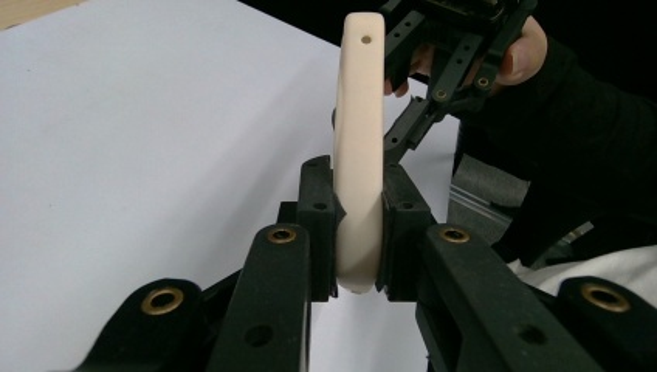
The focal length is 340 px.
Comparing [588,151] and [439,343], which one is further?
[588,151]

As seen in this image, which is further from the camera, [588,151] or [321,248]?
[588,151]

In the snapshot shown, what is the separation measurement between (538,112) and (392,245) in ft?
0.813

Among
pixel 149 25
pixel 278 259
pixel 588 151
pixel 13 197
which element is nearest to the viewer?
pixel 278 259

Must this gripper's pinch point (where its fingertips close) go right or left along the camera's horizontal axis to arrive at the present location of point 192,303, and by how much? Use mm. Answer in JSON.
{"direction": "left", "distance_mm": 33}

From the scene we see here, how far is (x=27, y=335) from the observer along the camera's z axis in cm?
19.4

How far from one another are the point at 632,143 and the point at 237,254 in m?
0.341

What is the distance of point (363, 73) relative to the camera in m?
0.107

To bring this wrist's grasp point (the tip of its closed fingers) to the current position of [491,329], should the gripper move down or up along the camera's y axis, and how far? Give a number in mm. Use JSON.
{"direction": "down", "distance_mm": 19}

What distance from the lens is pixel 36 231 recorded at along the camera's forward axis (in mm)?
231

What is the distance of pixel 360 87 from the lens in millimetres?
104

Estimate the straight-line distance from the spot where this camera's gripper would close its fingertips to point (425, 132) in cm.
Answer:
9.6

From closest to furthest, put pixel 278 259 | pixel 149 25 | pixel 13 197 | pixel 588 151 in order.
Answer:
pixel 278 259, pixel 13 197, pixel 588 151, pixel 149 25

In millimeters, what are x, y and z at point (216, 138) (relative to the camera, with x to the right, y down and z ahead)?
(-112, -47, 336)

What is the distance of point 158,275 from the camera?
236mm

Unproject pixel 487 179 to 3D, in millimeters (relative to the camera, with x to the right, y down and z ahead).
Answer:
(678, -30, 1428)

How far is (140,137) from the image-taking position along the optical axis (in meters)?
0.309

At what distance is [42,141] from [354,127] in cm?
30.3

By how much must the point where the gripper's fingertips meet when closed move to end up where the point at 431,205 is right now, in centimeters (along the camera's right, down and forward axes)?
(10.2, 1.9, 25.3)

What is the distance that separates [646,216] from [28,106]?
1.943 ft

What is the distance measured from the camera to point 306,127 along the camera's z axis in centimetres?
38.6

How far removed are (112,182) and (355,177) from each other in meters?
0.254

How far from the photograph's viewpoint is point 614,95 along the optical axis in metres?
0.277

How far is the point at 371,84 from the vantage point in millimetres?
105

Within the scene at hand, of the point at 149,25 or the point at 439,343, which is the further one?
the point at 149,25

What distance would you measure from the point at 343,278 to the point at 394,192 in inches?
1.06

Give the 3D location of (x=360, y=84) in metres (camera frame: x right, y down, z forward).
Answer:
(0.010, -0.032, 0.105)
